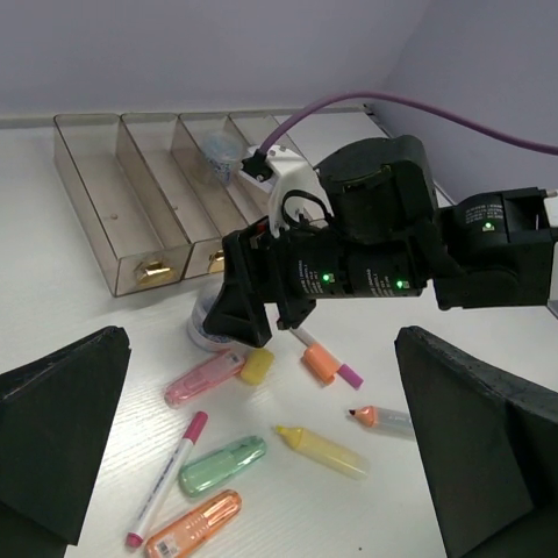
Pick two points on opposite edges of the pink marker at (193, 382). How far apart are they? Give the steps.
Real span: about 9.6 cm
Edge pixels: (165, 399), (245, 353)
Apparent span = sqrt((245 - 165)^2 + (399 - 353)^2) = 92 px
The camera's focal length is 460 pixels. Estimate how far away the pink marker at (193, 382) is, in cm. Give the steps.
Depth = focal length * real span / apparent span = 460 * 9.6 / 92 = 48.0 cm
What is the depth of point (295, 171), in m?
0.352
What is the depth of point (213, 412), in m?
0.435
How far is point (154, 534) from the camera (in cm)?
35.6
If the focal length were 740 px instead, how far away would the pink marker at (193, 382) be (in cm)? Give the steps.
Depth = focal length * real span / apparent span = 740 * 9.6 / 92 = 77.2 cm
